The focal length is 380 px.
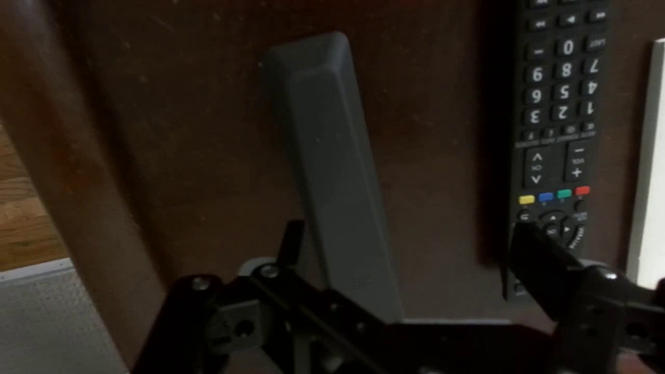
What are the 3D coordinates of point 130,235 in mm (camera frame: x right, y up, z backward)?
(-115, -26, -214)

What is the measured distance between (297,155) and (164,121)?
0.248 feet

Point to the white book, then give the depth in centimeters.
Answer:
(648, 180), 23.8 centimeters

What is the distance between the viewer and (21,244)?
0.952 m

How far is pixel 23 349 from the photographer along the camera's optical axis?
108.2 cm

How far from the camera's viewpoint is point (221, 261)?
0.793 ft

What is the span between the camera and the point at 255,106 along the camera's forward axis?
0.207 meters

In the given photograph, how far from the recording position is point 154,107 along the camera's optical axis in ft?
0.664

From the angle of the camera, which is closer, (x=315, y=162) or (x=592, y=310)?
(x=592, y=310)

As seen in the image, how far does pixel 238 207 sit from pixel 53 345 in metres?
1.211

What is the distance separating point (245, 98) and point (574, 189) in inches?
7.51

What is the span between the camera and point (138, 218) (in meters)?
0.220

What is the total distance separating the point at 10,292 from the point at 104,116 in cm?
112.7

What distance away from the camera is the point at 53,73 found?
0.579ft

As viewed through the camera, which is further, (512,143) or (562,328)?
(512,143)

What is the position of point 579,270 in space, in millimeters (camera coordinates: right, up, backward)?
(78, -26, -121)

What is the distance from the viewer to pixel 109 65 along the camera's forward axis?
0.193 m

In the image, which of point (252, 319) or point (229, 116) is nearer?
point (252, 319)
